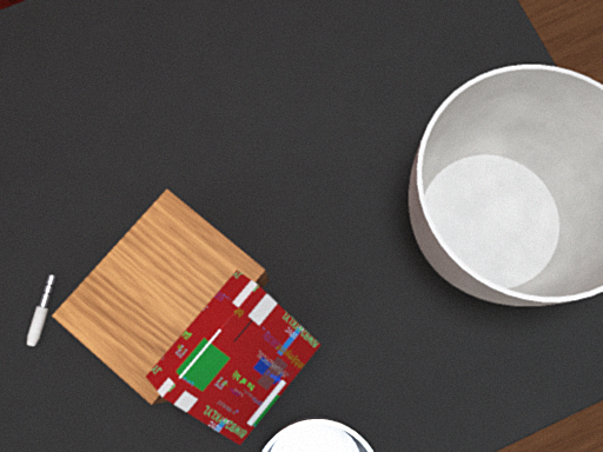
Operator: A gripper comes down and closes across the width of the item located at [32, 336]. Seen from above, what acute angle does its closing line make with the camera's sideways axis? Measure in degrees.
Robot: approx. 12°
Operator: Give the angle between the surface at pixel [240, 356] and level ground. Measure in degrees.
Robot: approx. 50°
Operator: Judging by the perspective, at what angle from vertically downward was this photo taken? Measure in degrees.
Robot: approx. 13°
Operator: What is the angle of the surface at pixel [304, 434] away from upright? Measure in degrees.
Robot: approx. 90°
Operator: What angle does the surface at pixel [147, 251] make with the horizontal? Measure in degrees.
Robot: approx. 0°
